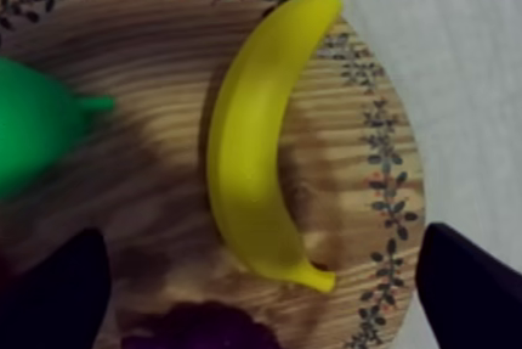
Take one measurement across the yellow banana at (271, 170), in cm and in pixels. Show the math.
Actual size ≈ 14.0 cm
Edges: (269, 277), (276, 9)
Size in pixels = √((276 - 269)² + (277 - 9)²) = 268 px
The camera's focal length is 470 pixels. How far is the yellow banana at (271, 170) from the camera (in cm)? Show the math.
Distance from the camera = focal length × actual size / size in pixels = 470 × 14.0 / 268 = 24.6 cm
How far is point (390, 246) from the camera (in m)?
0.27
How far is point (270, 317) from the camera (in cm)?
26.6
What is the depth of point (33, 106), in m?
0.19
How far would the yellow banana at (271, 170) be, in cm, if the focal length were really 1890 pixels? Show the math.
Distance from the camera = focal length × actual size / size in pixels = 1890 × 14.0 / 268 = 98.7 cm
